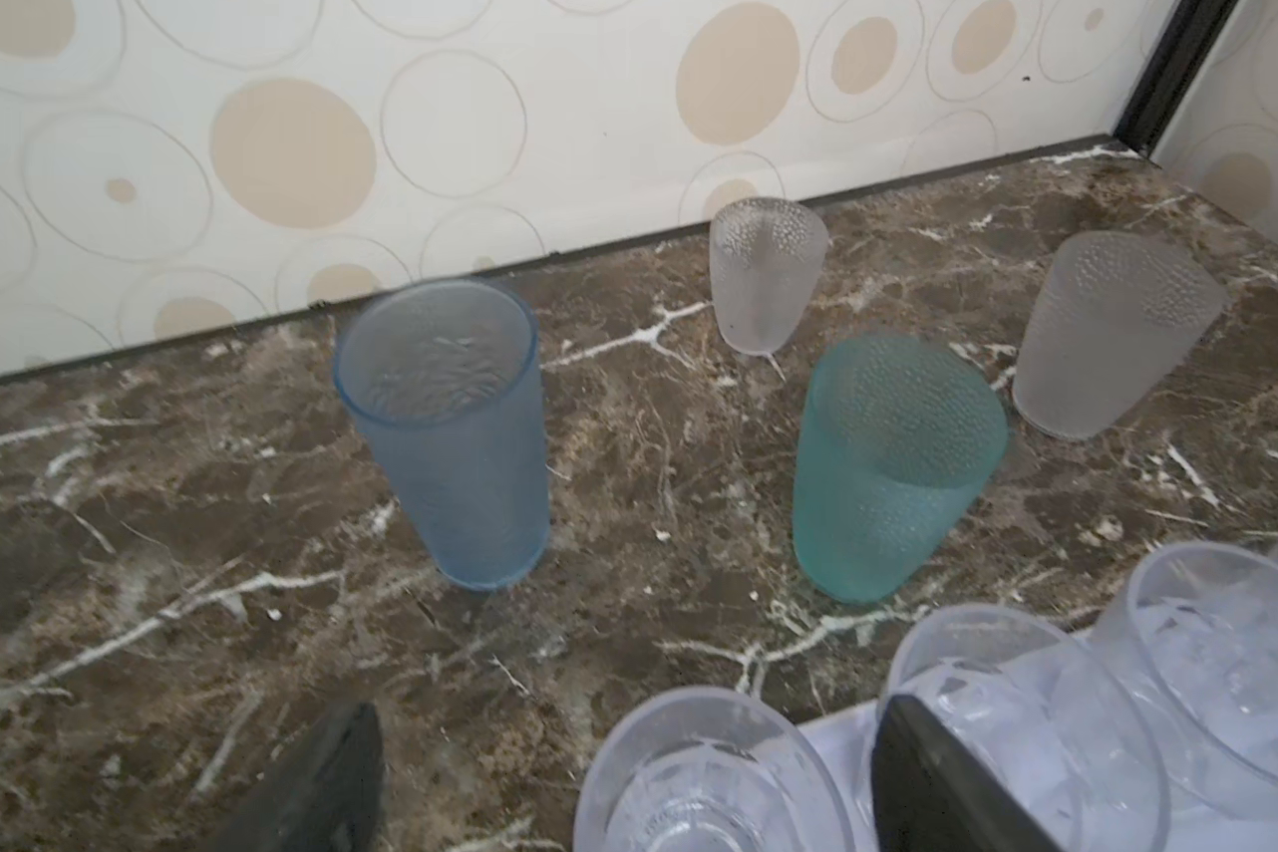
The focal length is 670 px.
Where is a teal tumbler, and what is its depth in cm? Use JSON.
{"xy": [905, 426], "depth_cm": 27.7}
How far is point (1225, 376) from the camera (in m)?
0.438
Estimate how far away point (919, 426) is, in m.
0.278
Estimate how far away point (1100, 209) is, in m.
0.561
